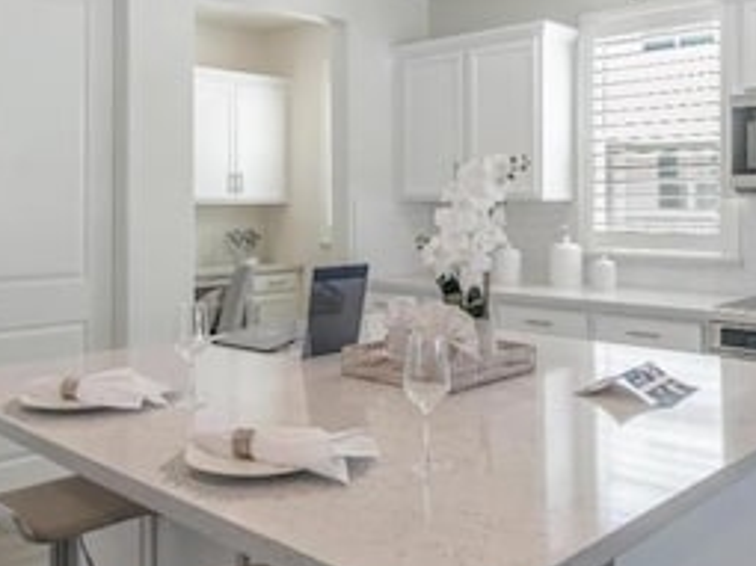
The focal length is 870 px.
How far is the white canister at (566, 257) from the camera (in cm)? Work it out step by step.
Edges: (566, 232), (566, 289)
Actual size ≈ 31.1 cm
Apparent size = 289 − 232 = 57 px
Distance from the camera = focal length × actual size / apparent size = 870 × 31.1 / 57 = 474.7 cm
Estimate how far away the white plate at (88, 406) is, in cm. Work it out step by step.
Edges: (16, 400), (143, 409)
Actual size ≈ 28.0 cm
Apparent size = √((143 − 16)² + (409 − 400)²) = 127 px
Distance from the camera = focal length × actual size / apparent size = 870 × 28.0 / 127 = 191.8 cm
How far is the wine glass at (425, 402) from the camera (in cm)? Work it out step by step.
Edges: (427, 330), (427, 474)
Actual size ≈ 24.4 cm
Apparent size = 474 − 330 = 144 px
Distance from the camera = focal length × actual size / apparent size = 870 × 24.4 / 144 = 147.4 cm
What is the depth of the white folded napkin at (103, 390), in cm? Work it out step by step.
Edges: (19, 395), (170, 392)
Actual size ≈ 34.4 cm
Apparent size = √((170 − 19)² + (395 − 392)²) = 151 px
Distance from the camera = focal length × actual size / apparent size = 870 × 34.4 / 151 = 198.2 cm
